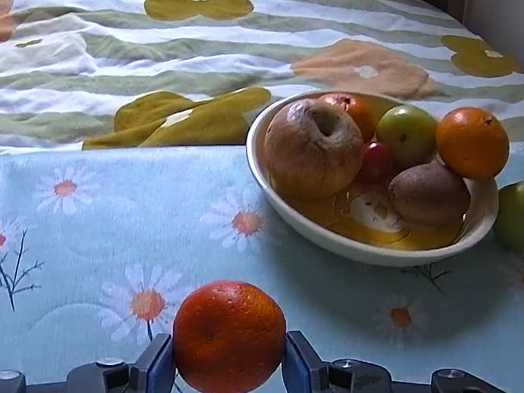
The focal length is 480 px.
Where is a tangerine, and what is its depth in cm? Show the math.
Location: (228, 337)
Endpoints: (172, 339), (284, 339)
Size in the image = 284 - 172 = 112 px
True size ≈ 3.4 cm
Depth = focal length · true size / size in the image = 480 · 3.4 / 112 = 14.6 cm
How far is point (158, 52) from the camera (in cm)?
90.3
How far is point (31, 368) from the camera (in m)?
0.26
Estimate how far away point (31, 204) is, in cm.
34.7
